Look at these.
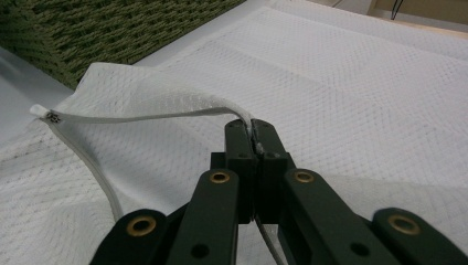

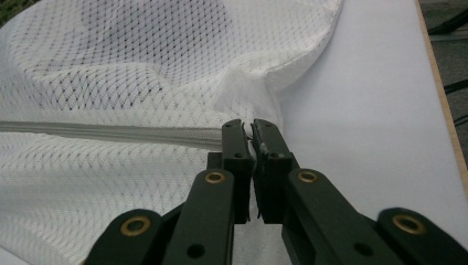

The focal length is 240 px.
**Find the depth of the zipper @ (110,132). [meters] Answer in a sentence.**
From the lens, the zipper @ (110,132) is about 0.182 metres away.

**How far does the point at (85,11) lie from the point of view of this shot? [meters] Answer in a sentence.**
From where the picture was taken, the point at (85,11) is about 0.234 metres away.

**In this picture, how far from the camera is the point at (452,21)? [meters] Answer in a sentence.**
The estimated depth of the point at (452,21) from the camera is 1.039 metres.

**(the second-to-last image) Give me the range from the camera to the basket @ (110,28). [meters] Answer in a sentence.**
The camera is separated from the basket @ (110,28) by 0.258 metres.

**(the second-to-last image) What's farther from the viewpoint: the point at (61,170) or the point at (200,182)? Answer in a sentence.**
Of the point at (61,170) and the point at (200,182), the more remote from the camera is the point at (61,170).

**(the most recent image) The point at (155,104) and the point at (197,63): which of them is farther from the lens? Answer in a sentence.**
Of the point at (155,104) and the point at (197,63), the more remote from the camera is the point at (197,63).

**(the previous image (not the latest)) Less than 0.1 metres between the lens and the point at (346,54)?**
No

